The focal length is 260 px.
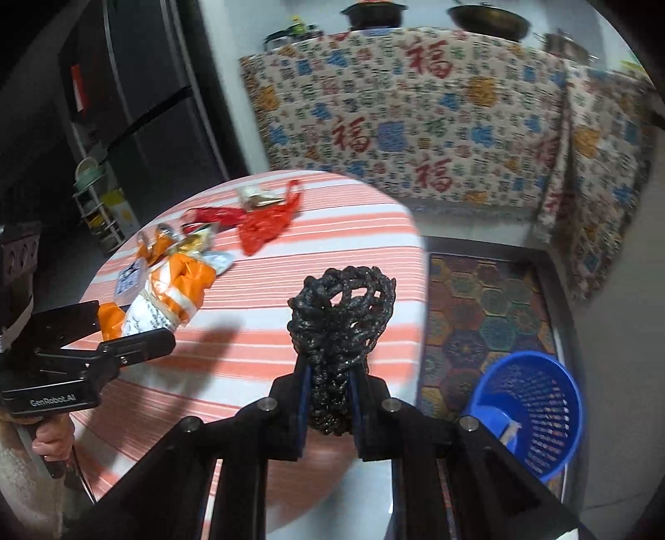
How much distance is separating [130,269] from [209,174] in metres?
0.658

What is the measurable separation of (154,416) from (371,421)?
23.3cm

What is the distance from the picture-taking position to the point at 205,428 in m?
0.064

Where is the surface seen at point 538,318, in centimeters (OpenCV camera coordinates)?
(71.1, 11.1, 64.7)

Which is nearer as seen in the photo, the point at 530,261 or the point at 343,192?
the point at 343,192

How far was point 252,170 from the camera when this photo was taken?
78.1cm

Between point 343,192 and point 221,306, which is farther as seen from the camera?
point 343,192

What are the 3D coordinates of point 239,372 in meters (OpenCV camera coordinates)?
(-0.080, 0.078, 0.211)

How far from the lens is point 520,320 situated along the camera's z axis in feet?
2.170

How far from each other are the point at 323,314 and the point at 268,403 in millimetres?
48

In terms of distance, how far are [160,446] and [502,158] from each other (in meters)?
0.859

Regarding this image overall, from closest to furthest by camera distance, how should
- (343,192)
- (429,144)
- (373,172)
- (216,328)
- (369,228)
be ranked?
1. (216,328)
2. (369,228)
3. (343,192)
4. (429,144)
5. (373,172)

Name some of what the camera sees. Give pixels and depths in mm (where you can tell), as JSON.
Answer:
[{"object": "blue mesh basket", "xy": [532, 407]}, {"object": "patterned mat", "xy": [491, 308], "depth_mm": 720}, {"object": "black foam net", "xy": [341, 316]}]

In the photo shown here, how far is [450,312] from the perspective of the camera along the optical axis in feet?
2.444

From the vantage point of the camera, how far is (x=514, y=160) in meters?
0.539

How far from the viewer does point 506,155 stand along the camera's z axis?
21.17 inches

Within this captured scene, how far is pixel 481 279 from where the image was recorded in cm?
81.0

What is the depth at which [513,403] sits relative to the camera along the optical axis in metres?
0.438
